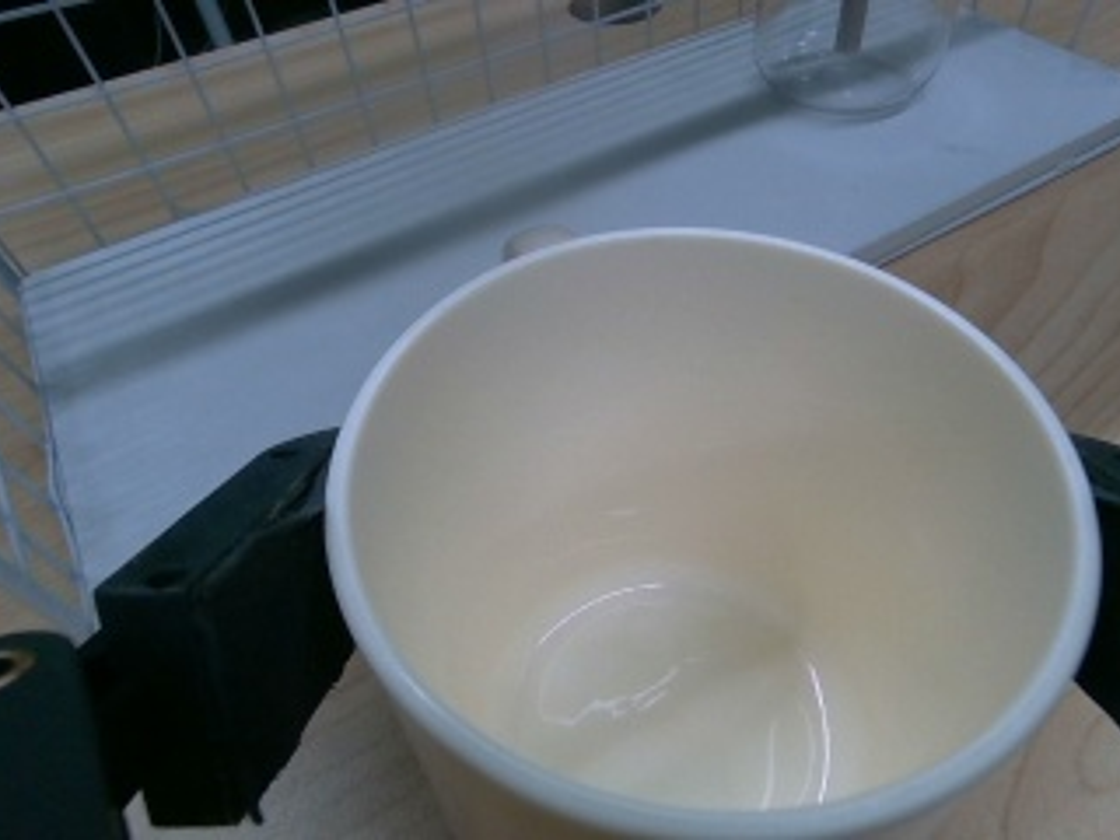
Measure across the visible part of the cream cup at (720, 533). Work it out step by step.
Physical size ≈ 7.4 cm
Endpoints: (330, 533), (1097, 533)
Apparent size = 1097 − 330 = 767 px
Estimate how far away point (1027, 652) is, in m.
0.073
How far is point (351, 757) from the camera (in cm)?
16.4
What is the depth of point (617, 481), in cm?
13.1
